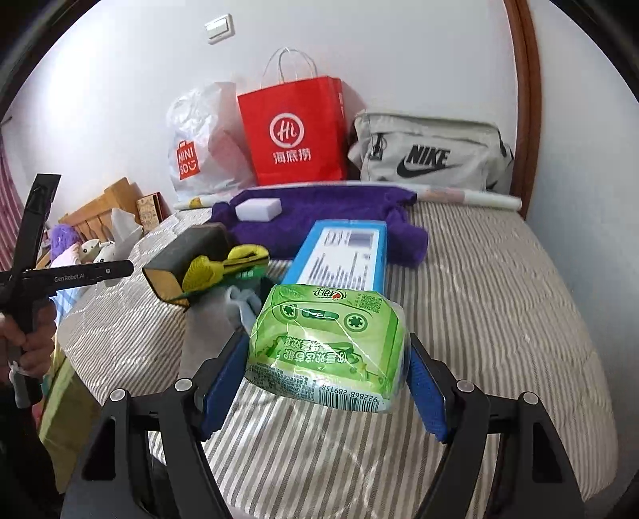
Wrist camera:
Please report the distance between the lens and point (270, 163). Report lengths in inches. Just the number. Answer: 22.1
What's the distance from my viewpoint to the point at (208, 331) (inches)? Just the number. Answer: 9.9
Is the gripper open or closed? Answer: The gripper is closed around a green packet.
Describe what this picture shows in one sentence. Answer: A gripper holds a green packet above a bed with a striped cover, where a purple cloth and other items lie in front of a red paper bag and a grey Nike bag.
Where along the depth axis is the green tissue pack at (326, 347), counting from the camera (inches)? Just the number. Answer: 4.0
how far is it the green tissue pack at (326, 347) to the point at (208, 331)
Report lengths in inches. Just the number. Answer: 8.1
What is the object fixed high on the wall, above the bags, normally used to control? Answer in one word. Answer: Lighting
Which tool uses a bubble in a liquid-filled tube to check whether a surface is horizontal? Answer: A spirit level
